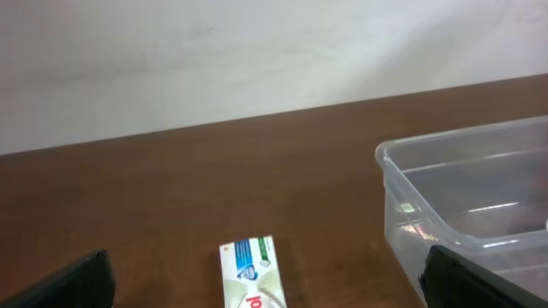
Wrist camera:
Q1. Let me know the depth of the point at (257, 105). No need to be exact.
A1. roughly 609 millimetres

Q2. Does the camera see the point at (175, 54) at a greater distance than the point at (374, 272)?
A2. yes

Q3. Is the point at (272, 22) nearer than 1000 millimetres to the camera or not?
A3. yes

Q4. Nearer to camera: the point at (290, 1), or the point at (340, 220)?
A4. the point at (340, 220)

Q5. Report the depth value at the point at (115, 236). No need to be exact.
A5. roughly 367 millimetres

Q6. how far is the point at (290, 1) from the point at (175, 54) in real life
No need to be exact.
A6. roughly 212 millimetres

